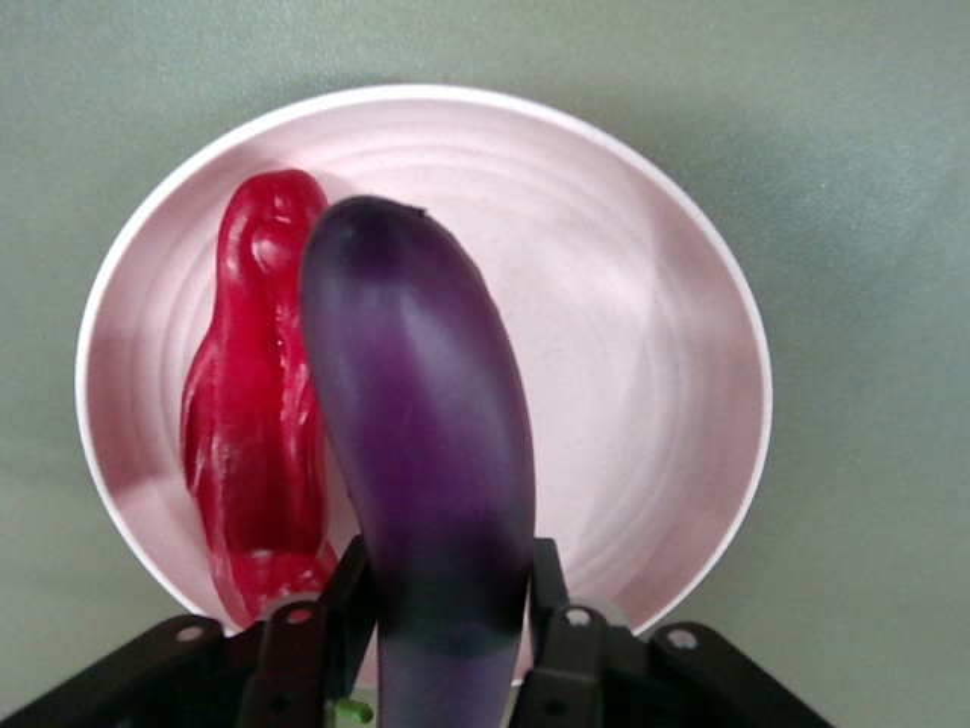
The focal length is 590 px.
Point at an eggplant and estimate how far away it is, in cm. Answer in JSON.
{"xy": [409, 349], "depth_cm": 10.2}
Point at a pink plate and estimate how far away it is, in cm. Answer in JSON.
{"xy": [622, 291], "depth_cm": 17.3}
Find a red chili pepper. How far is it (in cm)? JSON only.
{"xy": [250, 413], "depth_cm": 15.2}
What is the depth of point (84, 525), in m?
0.21
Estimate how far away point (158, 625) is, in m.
0.11
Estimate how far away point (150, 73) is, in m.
0.15
